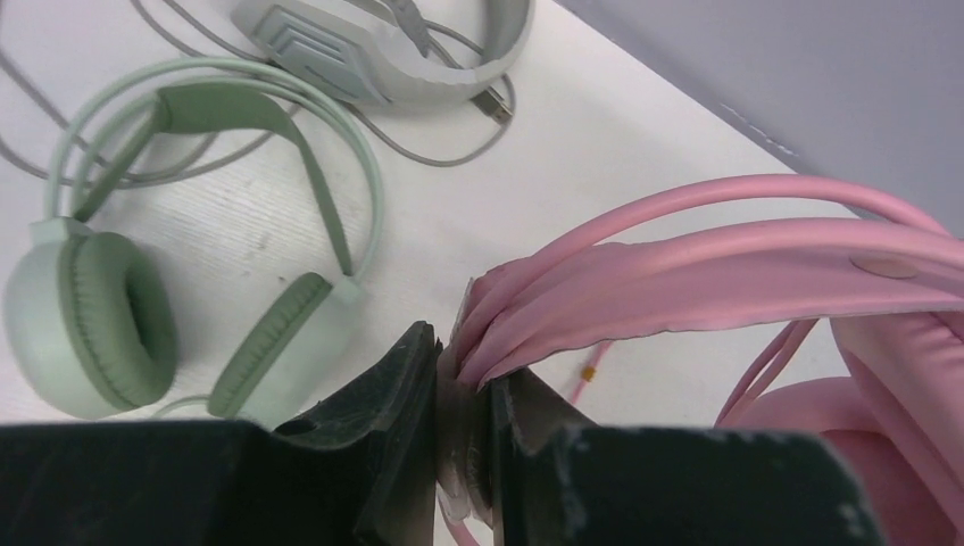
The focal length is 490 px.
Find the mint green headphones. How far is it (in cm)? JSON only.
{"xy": [89, 317], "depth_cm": 23.2}
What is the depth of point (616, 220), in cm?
10.6
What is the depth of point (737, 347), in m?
0.484
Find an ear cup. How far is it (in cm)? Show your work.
Location: (115, 304)
Edges: (96, 234), (142, 405)
Apparent size = sqrt((142 - 96)^2 + (405 - 234)^2) = 177 px
Real size: about 9.3 cm
Distance = focal length * real size / apparent size = 490 * 9.3 / 177 = 25.7 cm
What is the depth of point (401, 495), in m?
0.073
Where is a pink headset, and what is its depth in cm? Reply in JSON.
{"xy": [869, 273], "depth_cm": 10.6}
